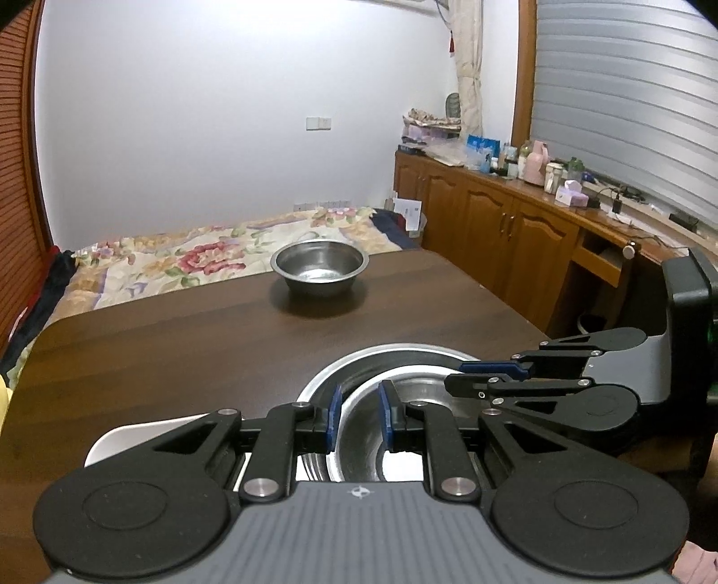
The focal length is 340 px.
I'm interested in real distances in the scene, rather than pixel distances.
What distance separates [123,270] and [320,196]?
150.6 centimetres

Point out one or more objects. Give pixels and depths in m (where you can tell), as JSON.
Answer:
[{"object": "floral cover", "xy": [202, 261], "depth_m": 1.111}, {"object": "basin", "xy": [391, 351]}]

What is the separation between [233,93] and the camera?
1.619m

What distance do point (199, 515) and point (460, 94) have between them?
7.973 feet

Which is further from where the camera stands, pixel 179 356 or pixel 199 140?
pixel 199 140

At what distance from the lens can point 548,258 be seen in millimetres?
1284

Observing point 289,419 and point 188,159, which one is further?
point 188,159

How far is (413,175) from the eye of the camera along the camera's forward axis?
211.9 centimetres

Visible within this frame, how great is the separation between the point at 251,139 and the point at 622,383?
2.209 m

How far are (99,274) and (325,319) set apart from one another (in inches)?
42.59

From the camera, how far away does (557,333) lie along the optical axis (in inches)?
55.00

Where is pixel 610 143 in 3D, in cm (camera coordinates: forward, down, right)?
(119.4, -86.3, 126.2)

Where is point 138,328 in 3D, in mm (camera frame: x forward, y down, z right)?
(358, 21, -289)

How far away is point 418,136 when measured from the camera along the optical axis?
2.025 m

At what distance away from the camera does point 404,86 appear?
6.569ft

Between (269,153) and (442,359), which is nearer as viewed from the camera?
(442,359)

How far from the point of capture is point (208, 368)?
0.315 m

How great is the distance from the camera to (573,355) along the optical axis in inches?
7.32
